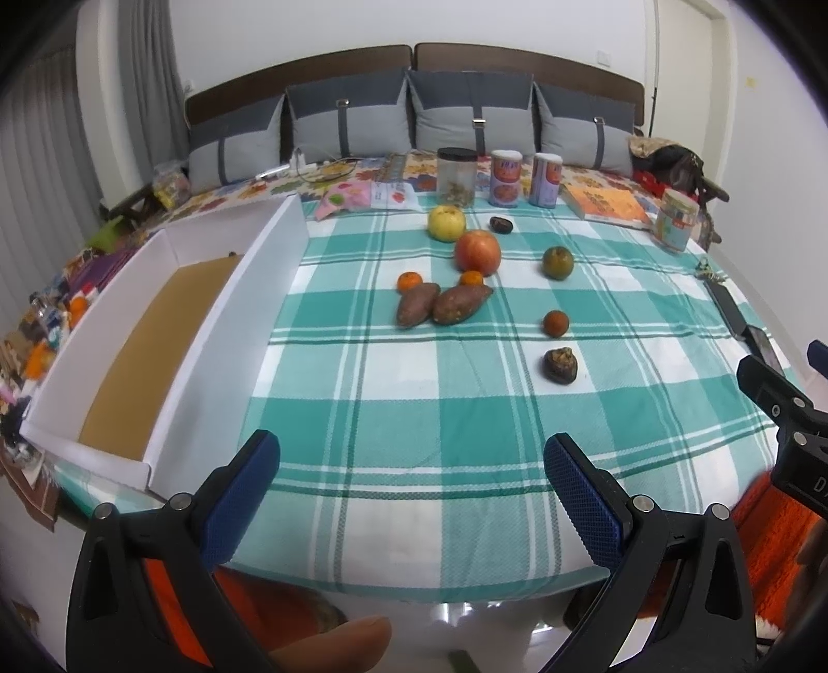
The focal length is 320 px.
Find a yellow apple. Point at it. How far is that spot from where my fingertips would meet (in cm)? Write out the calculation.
Where the fingertips would meet: pixel (409, 426), depth ≈ 13.1 cm
Yellow apple: pixel (446, 223), depth ≈ 48.9 cm
Forward = object depth - fingertip depth = 48.9 - 13.1 = 35.8 cm
Right of the fingertips ≈ 5.8 cm
Down from the fingertips ≈ -22.7 cm
Straight-line distance = sqrt(forward^2 + right^2 + down^2) = sqrt(35.8^2 + 5.8^2 + (-22.7)^2) = 42.8 cm
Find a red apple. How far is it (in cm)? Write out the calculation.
Location: (477, 251)
Opposite edges: (455, 247), (501, 256)
Span in the image = sqrt((501 - 455)^2 + (256 - 247)^2) = 47 px
Real span ≈ 6.5 cm
Depth = focal length * real span / span in the image = 320 * 6.5 / 47 = 44.3 cm
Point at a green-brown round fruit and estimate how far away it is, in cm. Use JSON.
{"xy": [557, 262], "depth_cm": 40.9}
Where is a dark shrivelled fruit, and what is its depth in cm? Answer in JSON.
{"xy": [560, 365], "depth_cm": 29.6}
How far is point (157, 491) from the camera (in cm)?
14.9
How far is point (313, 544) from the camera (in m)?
0.211
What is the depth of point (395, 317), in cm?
39.0
